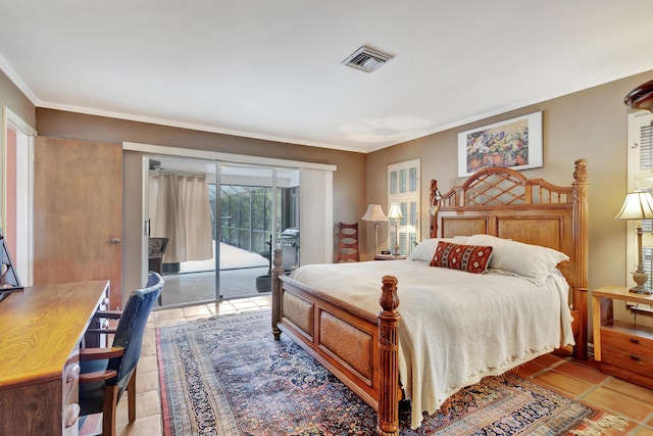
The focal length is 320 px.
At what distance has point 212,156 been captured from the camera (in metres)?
4.53

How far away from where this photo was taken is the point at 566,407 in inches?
81.7

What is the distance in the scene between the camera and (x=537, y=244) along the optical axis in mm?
3133

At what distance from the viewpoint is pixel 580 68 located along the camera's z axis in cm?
271

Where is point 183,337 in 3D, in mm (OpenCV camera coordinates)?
(-1469, 1223, 3277)

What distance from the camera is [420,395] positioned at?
1723 millimetres

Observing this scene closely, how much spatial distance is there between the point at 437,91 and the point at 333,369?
108 inches

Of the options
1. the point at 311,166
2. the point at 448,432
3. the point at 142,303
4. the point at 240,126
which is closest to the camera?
the point at 142,303

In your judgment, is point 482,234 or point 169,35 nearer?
point 169,35

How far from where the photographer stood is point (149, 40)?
229 centimetres

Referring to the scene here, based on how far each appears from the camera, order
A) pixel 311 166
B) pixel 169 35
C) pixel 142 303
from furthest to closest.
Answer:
pixel 311 166 → pixel 169 35 → pixel 142 303

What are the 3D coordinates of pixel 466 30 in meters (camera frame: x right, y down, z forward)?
(0.94, -1.26, 2.15)

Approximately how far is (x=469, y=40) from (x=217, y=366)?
125 inches

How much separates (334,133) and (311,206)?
1297mm

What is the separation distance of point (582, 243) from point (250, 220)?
4.12m

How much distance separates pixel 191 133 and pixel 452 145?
3.60m

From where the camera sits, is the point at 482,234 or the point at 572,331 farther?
the point at 482,234

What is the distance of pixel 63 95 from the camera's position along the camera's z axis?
336 centimetres

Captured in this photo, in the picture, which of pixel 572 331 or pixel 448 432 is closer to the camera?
pixel 448 432

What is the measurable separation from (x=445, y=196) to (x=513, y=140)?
0.99 meters

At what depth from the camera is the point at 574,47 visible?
93.3 inches

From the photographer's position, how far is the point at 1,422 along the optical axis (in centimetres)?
96

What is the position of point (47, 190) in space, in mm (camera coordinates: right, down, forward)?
(-3043, -300, 3488)
